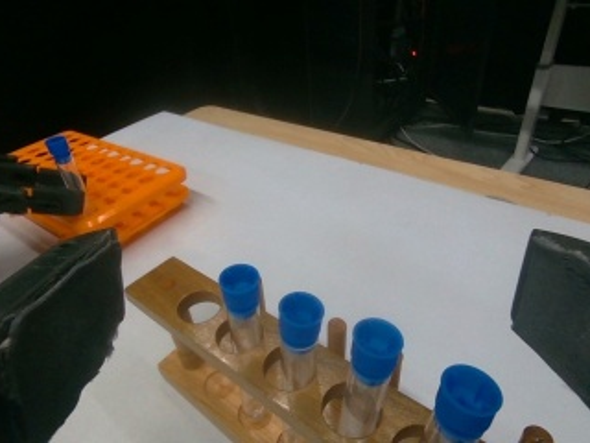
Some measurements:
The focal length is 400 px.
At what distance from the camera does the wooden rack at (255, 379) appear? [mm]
Looks like 166 mm.
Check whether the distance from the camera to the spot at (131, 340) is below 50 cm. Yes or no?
Yes.
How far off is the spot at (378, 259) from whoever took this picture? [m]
Maybe 0.348 m.
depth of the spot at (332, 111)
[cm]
Roughly 164.9 cm.
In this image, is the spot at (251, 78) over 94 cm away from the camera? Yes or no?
Yes.
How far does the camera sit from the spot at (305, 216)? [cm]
Depth: 40.6 cm.
